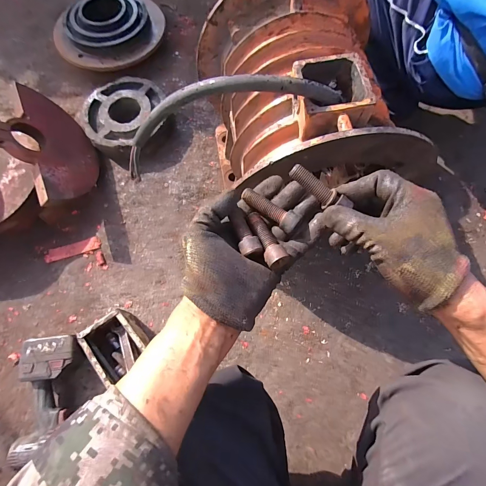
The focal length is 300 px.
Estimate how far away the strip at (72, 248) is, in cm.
77.8
